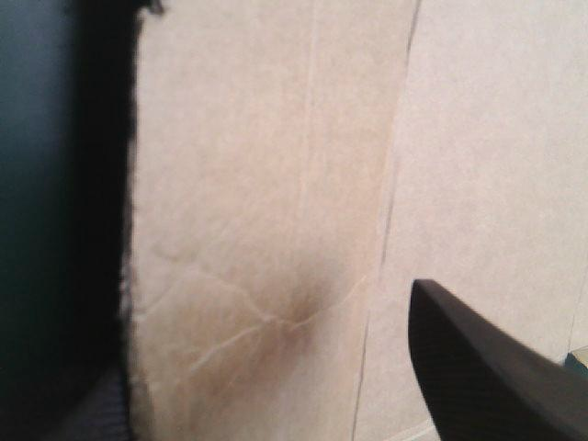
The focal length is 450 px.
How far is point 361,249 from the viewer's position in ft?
0.512

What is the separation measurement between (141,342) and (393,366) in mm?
125

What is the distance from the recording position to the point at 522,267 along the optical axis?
22.2 centimetres

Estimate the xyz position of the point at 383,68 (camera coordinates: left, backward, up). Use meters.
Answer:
(-0.029, -0.140, 0.040)

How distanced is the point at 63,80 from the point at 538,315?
25.3cm

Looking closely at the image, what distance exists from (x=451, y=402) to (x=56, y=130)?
9.8 cm

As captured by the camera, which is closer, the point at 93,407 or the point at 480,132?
the point at 93,407

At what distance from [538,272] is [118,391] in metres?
0.218

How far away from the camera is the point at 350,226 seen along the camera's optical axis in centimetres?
15.0

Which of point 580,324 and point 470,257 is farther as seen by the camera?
point 580,324

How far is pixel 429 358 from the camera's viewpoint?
10.5 centimetres

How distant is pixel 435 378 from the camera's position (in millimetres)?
102

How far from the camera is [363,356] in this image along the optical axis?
0.174 m

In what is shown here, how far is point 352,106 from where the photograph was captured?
137mm

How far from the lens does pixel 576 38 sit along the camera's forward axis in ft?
0.645

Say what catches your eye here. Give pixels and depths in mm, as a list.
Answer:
- board (478,139): 179 mm

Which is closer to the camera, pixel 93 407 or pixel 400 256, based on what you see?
pixel 93 407

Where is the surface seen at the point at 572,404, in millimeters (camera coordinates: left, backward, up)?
(-40, -65, -29)
